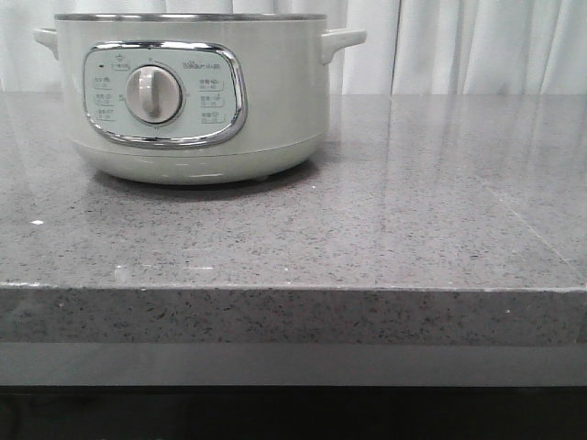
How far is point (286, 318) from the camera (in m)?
0.259
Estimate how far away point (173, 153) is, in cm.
34.0
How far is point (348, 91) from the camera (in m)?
0.832
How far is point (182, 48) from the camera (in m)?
0.312
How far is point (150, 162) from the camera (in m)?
0.343
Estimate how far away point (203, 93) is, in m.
0.320
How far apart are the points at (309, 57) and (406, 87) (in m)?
0.512
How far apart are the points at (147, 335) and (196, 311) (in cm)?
3.5
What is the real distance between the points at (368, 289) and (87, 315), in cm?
16.1
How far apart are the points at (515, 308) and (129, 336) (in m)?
0.222
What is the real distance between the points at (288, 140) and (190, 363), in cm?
18.7
